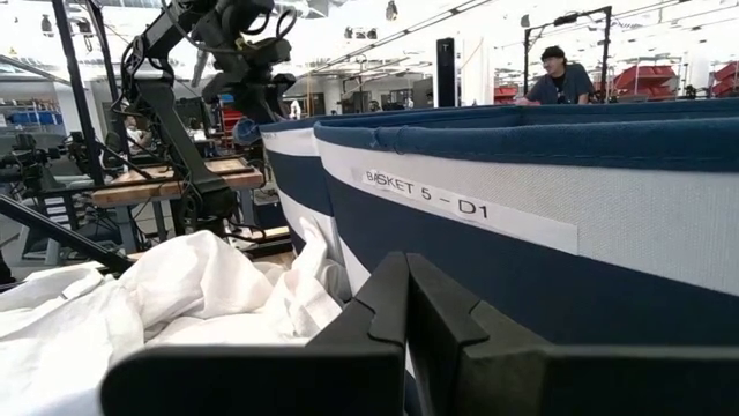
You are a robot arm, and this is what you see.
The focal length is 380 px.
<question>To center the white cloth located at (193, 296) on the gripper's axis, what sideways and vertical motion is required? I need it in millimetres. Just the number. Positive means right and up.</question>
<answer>-203, -181</answer>
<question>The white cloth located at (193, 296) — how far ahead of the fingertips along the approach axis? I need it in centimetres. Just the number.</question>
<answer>25.2</answer>
